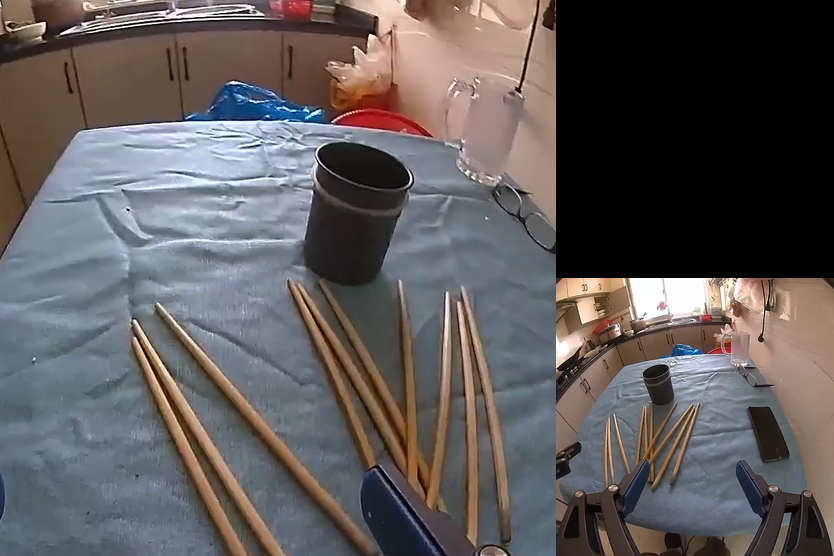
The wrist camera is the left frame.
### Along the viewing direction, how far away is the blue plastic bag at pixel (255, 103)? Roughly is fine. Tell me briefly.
Depth: 0.92 m.

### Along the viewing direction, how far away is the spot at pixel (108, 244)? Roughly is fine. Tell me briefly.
Depth: 0.38 m.

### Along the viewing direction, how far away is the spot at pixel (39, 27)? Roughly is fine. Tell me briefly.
Depth: 1.25 m.

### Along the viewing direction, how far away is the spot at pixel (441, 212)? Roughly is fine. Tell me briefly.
Depth: 0.49 m.

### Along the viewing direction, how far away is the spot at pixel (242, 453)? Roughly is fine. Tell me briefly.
Depth: 0.24 m.

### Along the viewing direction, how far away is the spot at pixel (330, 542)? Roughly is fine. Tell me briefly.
Depth: 0.20 m.

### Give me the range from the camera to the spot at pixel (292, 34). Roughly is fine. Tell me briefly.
About 1.31 m.

